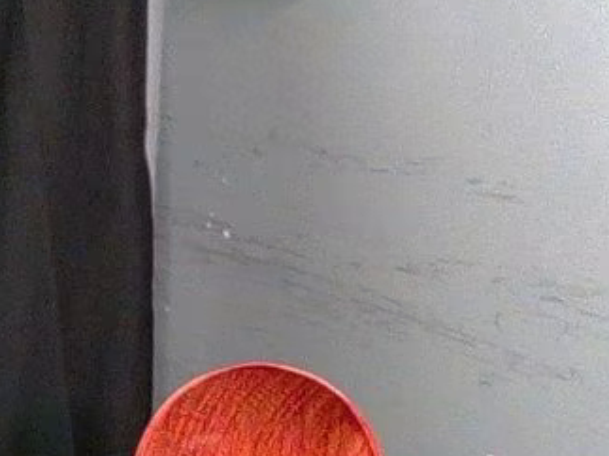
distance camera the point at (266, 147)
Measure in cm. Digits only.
77

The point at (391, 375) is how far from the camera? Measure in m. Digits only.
0.73

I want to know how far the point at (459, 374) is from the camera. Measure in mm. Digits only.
690

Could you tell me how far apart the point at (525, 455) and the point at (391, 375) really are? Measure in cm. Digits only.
14

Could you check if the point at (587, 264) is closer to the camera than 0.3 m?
Nope.

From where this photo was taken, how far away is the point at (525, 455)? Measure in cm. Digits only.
67

